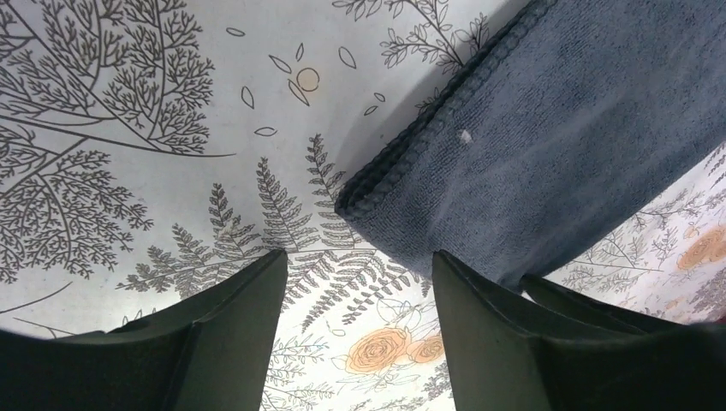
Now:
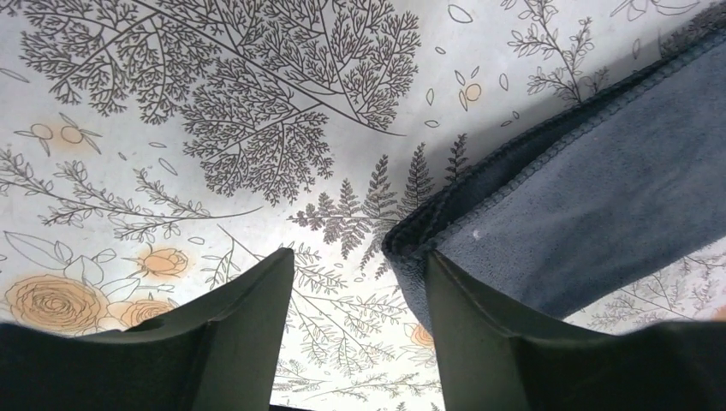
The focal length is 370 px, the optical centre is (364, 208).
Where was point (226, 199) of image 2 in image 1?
[9, 286]
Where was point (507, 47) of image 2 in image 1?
[334, 10]
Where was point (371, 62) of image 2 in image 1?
[135, 68]
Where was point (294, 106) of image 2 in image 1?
[46, 149]
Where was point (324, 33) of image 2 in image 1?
[34, 38]
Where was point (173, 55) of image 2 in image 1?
out of view
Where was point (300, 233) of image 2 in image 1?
[143, 299]
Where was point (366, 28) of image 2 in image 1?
[103, 19]
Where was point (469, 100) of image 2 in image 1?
[307, 91]
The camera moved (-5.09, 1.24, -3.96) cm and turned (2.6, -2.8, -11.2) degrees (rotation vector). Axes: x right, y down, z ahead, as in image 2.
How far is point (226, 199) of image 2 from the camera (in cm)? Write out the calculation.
Same point in image 1: (9, 286)
Lens distortion: small
With the camera's turn undone = (9, 286) rotated by (-2.6, 2.8, 11.2) degrees = (31, 233)
Shift in x = 31 - 226 = -195 px
Pixels from centre = 31 - 364 = -333 px
Depth = (focal length * move right - pixels from centre * move ahead) / shift = (370 * (-5.09) - (-333) * (-3.96)) / (-195) = (-1883.3 - 1318.68) / (-195) = -3201.98 / (-195) = 16.4 cm
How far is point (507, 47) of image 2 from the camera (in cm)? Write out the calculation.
Same point in image 1: (334, 10)
Lens distortion: small
With the camera's turn undone = (334, 10) rotated by (-2.6, 2.8, 11.2) degrees = (389, 31)
Shift in x = 389 - 507 = -118 px
Pixels from centre = 389 - 364 = 25 px
Depth = (focal length * move right - pixels from centre * move ahead) / shift = (370 * (-5.09) - 25 * (-3.96)) / (-118) = (-1883.3 - (-99)) / (-118) = -1784.3 / (-118) = 15.1 cm
